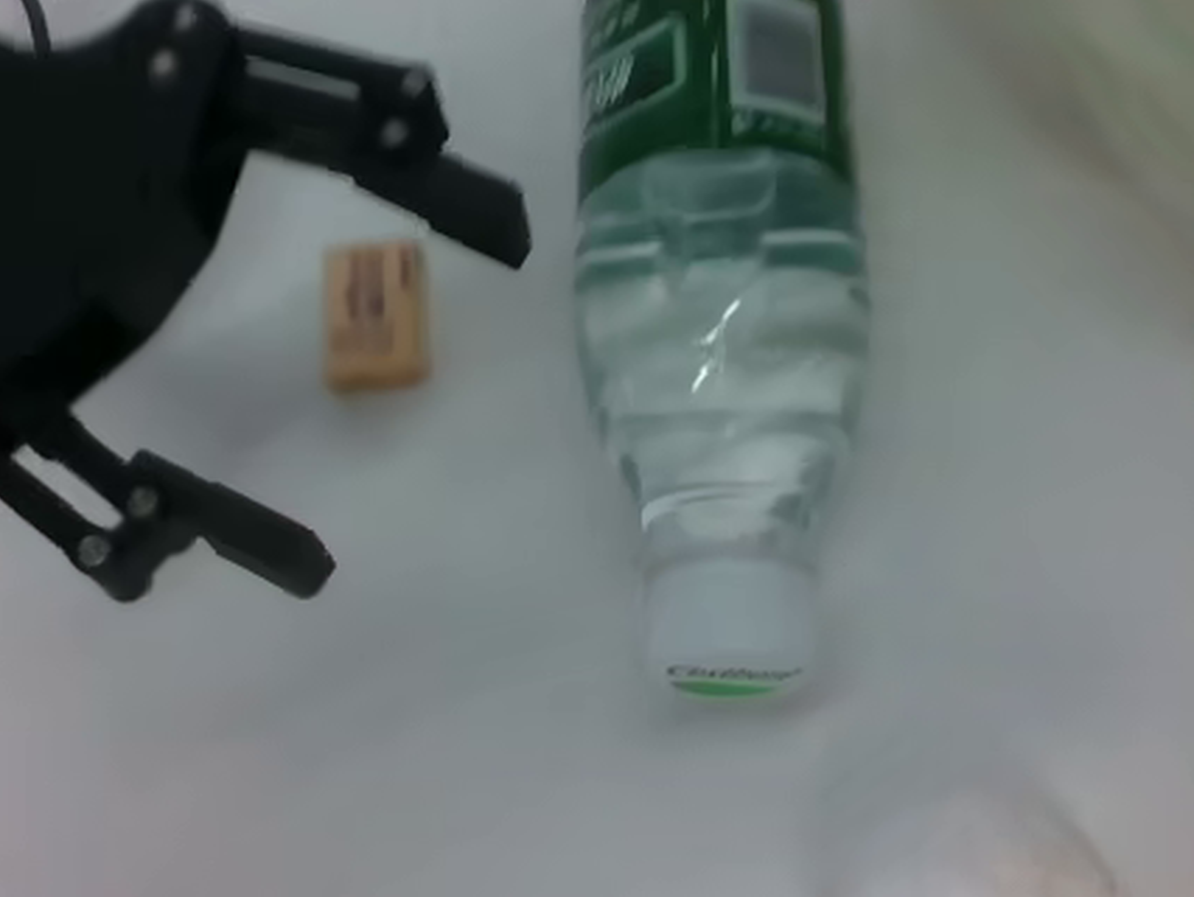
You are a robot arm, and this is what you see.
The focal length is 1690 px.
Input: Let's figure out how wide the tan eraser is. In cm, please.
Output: Roughly 2.4cm
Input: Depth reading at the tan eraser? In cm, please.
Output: Roughly 38.2cm
